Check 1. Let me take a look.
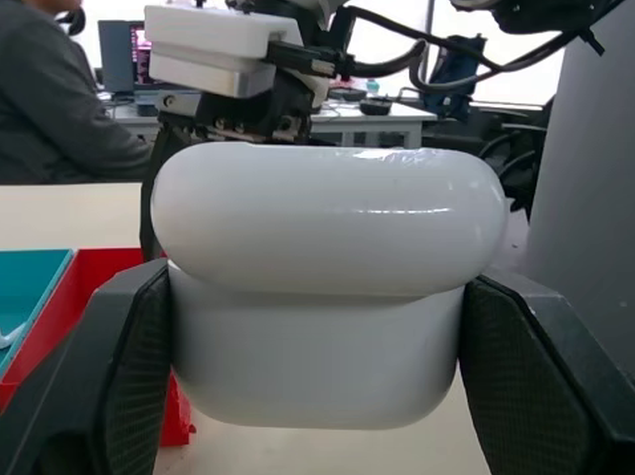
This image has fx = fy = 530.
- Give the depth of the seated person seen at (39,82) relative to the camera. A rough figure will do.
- The camera is 91 centimetres from the seated person seen at (39,82).
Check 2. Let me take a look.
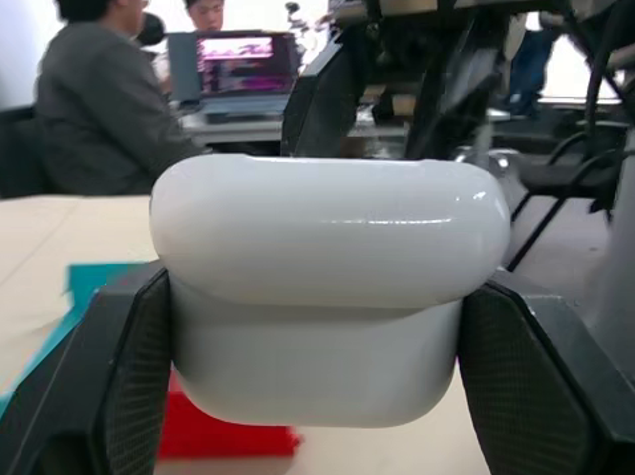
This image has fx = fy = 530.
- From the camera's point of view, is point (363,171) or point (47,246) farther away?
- Point (47,246), by depth.
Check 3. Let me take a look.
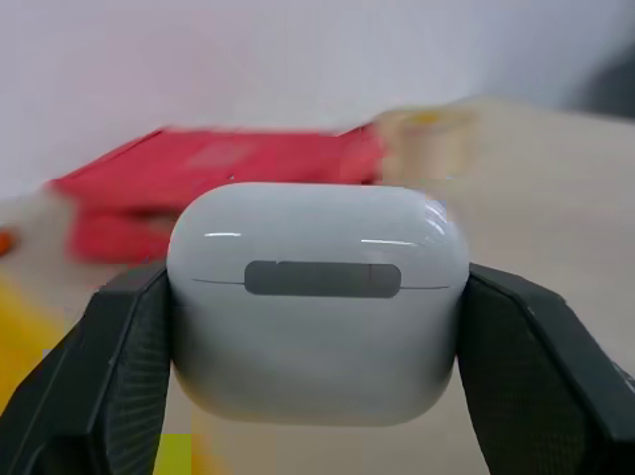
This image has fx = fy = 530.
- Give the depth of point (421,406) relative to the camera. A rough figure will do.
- It's roughly 9 centimetres from the lens.
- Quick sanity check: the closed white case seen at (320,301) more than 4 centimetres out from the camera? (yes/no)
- Yes.
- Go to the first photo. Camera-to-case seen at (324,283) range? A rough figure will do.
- Roughly 8 centimetres from the viewpoint.
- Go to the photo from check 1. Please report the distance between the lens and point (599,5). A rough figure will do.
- Maybe 31 centimetres.
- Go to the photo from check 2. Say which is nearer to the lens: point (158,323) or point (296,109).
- I'd say point (158,323).
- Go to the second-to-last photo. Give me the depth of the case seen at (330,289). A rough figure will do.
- 8 centimetres from the camera.
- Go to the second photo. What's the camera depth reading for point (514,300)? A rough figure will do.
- Depth: 8 centimetres.
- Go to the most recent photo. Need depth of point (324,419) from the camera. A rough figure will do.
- I'd estimate 9 centimetres.
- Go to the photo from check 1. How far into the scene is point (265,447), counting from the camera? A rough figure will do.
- 26 centimetres, roughly.
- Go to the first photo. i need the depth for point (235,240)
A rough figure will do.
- Approximately 7 centimetres.
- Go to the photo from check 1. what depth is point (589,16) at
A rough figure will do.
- The depth is 32 centimetres.
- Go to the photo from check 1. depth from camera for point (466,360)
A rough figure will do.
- Close to 9 centimetres.
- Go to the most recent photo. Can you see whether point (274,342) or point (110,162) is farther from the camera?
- The more distant is point (110,162).
